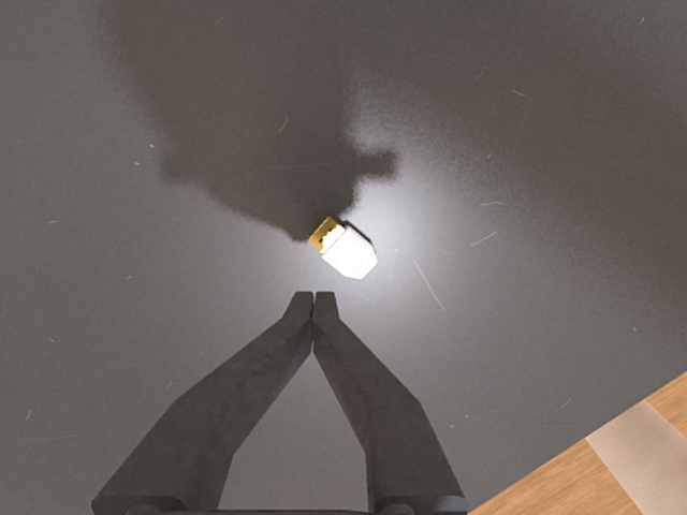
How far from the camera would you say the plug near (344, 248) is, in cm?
about 16.1 cm
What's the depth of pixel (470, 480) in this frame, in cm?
about 22.4 cm
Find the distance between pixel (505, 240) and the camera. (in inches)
about 6.7 in
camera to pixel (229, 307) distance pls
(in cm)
about 18.0 cm
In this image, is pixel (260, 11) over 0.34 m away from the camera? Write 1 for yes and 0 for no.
0
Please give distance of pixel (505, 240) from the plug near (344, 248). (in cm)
about 7.3 cm
